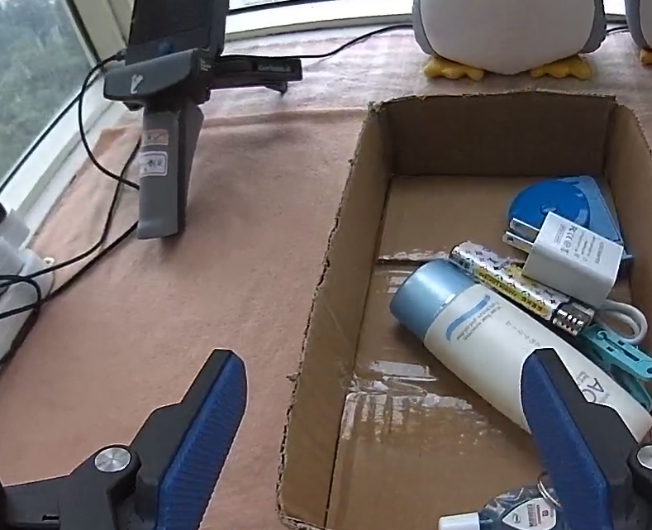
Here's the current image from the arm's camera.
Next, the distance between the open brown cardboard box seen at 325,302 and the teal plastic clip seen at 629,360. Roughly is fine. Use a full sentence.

A straight line from the open brown cardboard box seen at 325,302 to the teal plastic clip seen at 629,360 would be 15 centimeters long.

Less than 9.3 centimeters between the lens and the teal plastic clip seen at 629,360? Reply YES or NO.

NO

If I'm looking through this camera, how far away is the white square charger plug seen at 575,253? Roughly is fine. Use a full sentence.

Seen from the camera, the white square charger plug seen at 575,253 lies at a depth of 23 centimeters.

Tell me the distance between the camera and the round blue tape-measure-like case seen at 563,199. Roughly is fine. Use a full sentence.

The photo places the round blue tape-measure-like case seen at 563,199 at a depth of 28 centimeters.

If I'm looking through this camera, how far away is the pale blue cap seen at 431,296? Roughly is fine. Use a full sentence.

Seen from the camera, the pale blue cap seen at 431,296 lies at a depth of 25 centimeters.

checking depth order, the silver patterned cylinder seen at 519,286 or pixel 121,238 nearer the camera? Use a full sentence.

Of the silver patterned cylinder seen at 519,286 and pixel 121,238, the one in front from the camera's view is the silver patterned cylinder seen at 519,286.

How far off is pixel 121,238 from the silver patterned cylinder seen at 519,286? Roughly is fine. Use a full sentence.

Taking depth into account, the silver patterned cylinder seen at 519,286 and pixel 121,238 are 30 centimeters apart.

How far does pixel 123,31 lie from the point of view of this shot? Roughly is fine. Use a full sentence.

The z-distance from the camera to pixel 123,31 is 54 centimeters.

